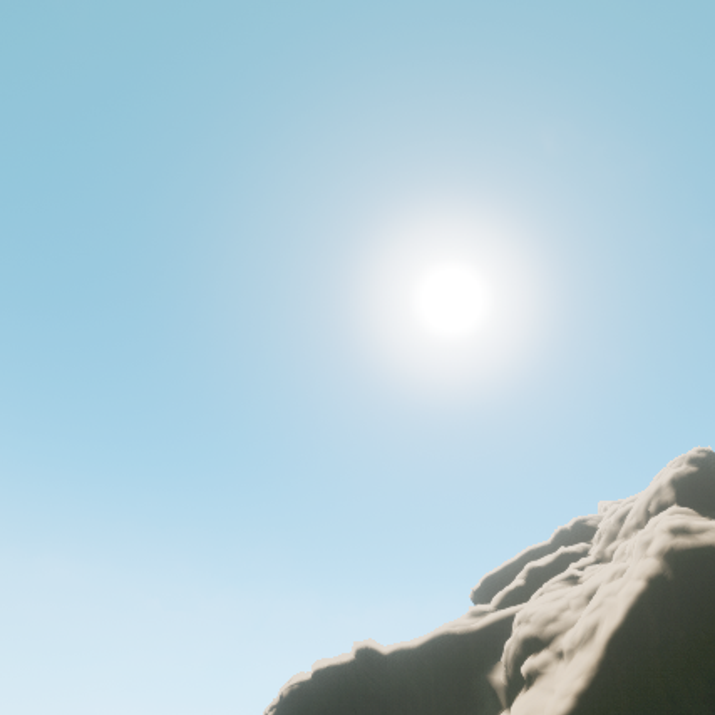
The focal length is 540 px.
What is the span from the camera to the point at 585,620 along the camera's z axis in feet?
87.0

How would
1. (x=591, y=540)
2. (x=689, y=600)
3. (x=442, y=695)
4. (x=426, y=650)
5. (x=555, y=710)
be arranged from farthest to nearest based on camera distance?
(x=591, y=540) > (x=426, y=650) > (x=442, y=695) > (x=689, y=600) > (x=555, y=710)

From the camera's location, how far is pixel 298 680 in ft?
143

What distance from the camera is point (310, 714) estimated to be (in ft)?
130

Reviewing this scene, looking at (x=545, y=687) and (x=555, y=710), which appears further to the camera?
(x=545, y=687)

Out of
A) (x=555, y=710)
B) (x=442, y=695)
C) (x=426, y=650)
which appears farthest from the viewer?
(x=426, y=650)

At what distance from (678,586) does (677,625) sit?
2.06 metres

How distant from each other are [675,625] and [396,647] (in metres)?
22.3

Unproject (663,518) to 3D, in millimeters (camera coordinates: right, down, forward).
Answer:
(18747, 10081, 30504)

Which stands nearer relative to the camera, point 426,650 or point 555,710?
point 555,710

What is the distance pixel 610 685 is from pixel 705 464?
77.4ft

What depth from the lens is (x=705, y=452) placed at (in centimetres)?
4067

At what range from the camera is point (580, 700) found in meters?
21.7

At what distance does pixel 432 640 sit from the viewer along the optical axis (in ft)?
122

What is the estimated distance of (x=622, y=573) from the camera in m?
29.2

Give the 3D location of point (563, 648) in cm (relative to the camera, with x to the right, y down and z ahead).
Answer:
(1133, 1621, 2691)

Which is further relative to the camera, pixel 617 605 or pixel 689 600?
pixel 617 605

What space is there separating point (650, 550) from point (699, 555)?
2607 mm

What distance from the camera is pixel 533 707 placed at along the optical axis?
929 inches

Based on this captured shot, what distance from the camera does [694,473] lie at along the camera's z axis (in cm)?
3713

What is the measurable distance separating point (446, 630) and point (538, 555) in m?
19.2

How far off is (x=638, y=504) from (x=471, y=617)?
15.5 meters

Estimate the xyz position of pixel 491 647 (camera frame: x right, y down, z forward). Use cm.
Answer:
(964, 2107, 3550)
